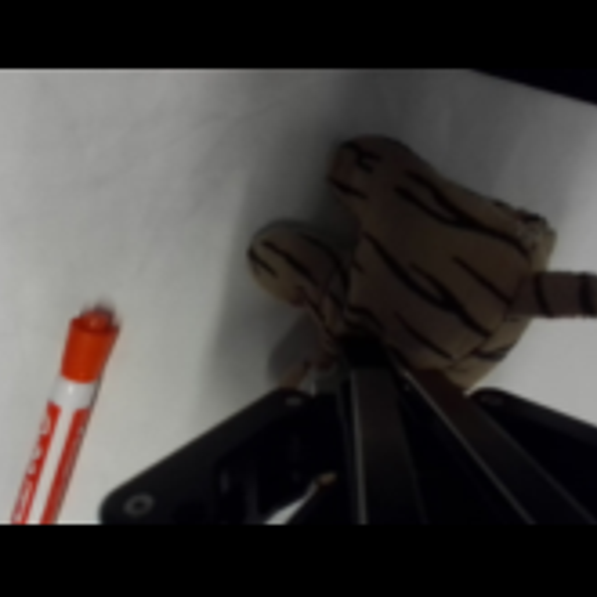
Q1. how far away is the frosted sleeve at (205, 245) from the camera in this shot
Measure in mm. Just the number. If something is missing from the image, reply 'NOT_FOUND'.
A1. NOT_FOUND

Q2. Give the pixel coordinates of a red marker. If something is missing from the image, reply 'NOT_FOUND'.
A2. (66, 417)

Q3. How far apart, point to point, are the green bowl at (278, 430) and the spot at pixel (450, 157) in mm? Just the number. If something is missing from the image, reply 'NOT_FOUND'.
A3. NOT_FOUND

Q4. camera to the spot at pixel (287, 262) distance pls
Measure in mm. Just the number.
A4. 173

